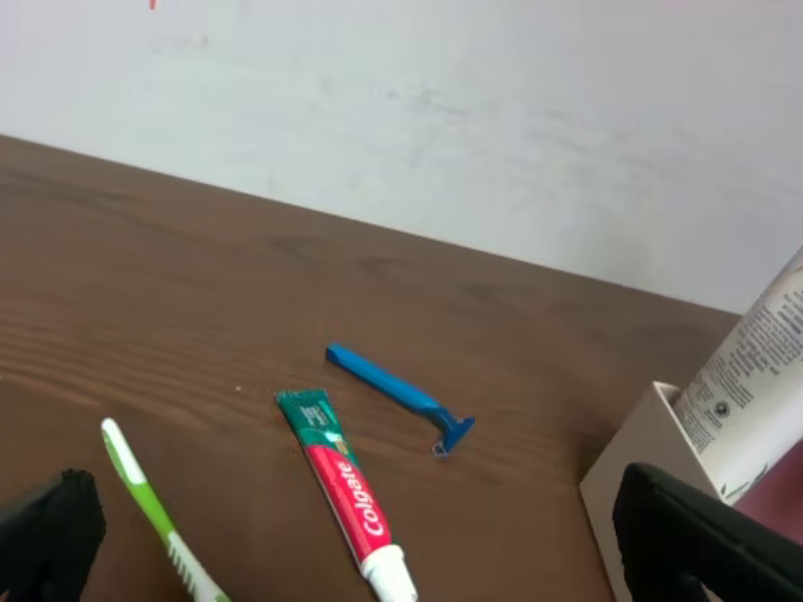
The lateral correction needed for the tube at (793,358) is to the right.
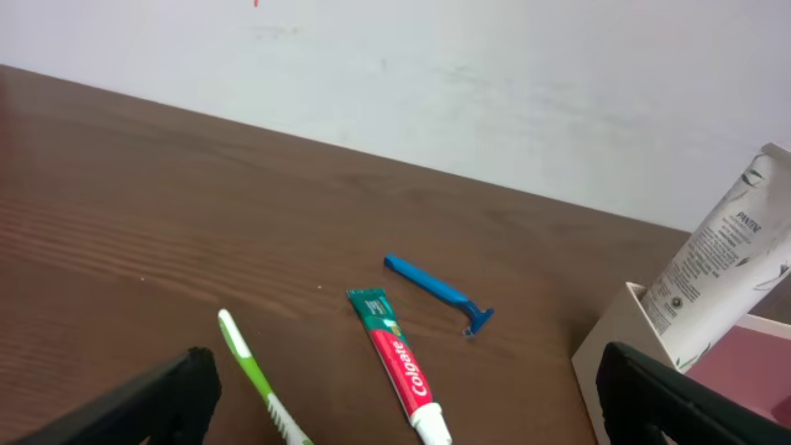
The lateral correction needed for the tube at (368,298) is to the left.
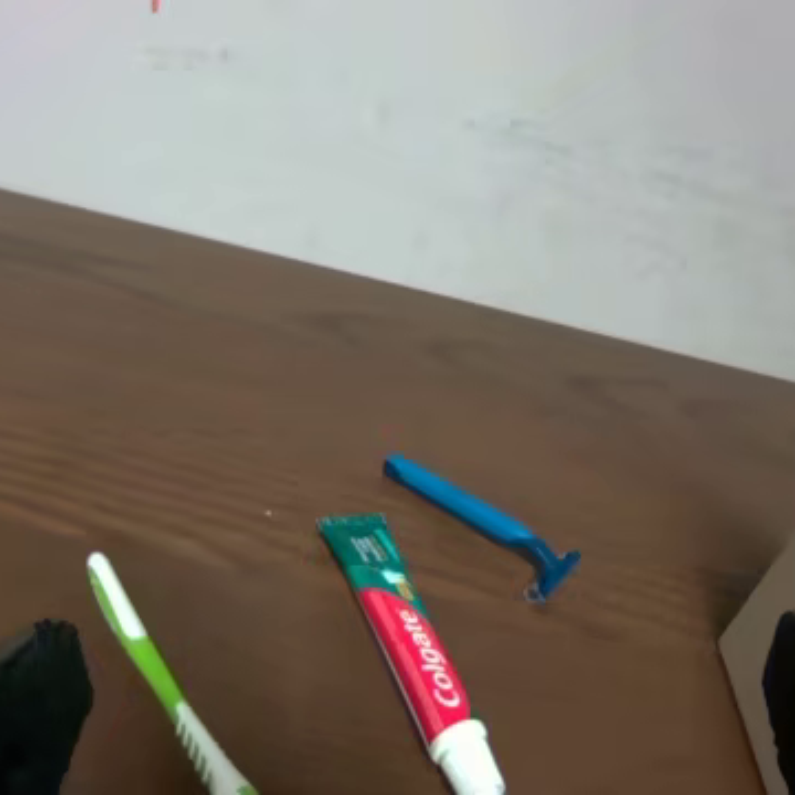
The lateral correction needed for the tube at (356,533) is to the left.
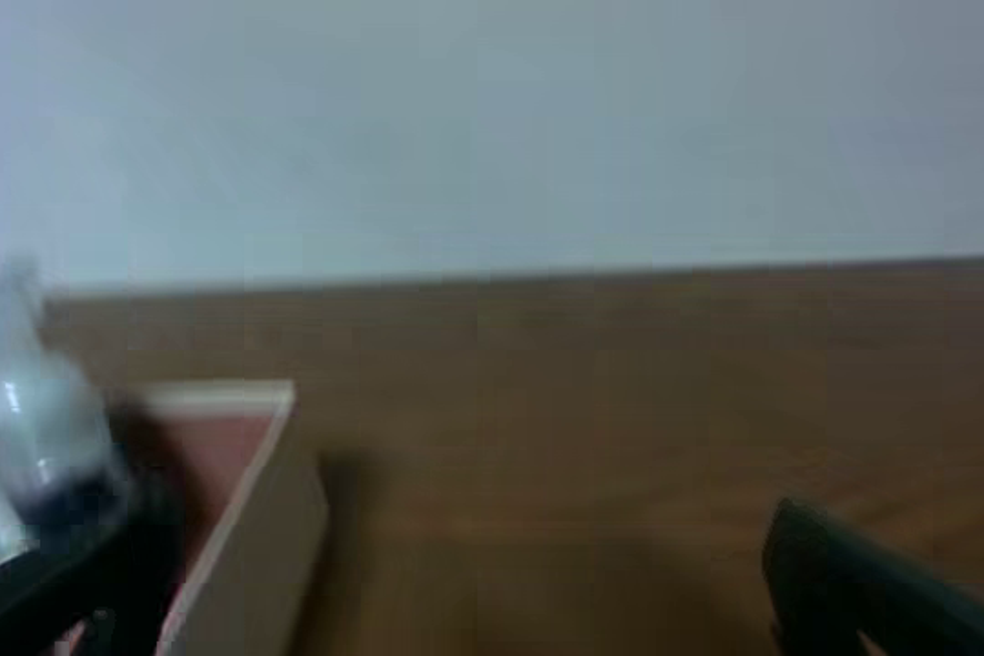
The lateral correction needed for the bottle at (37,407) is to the left.
